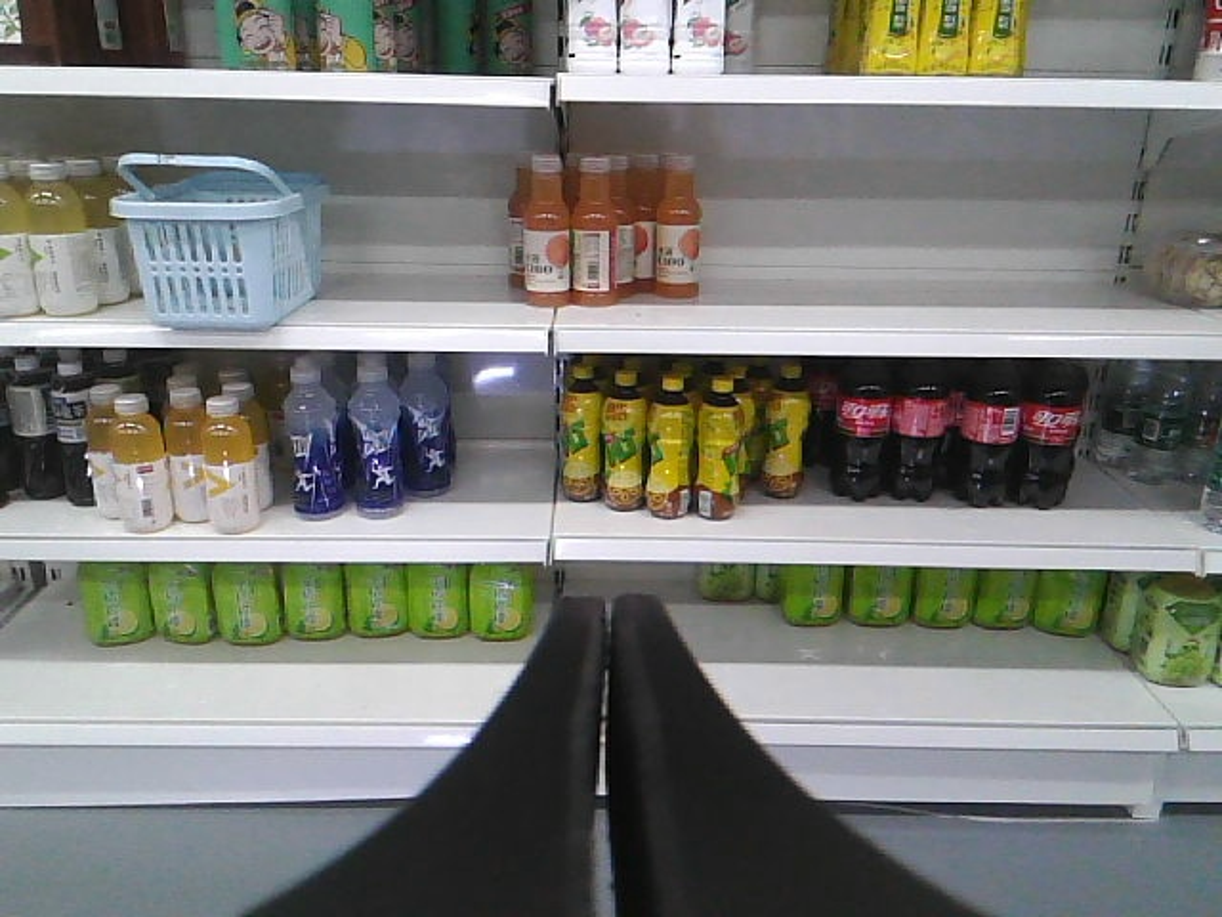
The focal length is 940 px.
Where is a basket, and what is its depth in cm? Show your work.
Position in the image: (214, 239)
Opposite edges: (129, 239), (321, 247)
Size in the image = √((321 - 129)² + (247 - 239)²) = 192 px
Actual size ≈ 21.9 cm
Distance from the camera = focal length · actual size / size in the image = 940 · 21.9 / 192 = 107.2 cm
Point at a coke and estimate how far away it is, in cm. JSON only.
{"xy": [921, 428], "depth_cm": 122.3}
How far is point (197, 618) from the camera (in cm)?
149.6
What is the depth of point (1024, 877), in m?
1.19
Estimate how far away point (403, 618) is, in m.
1.32
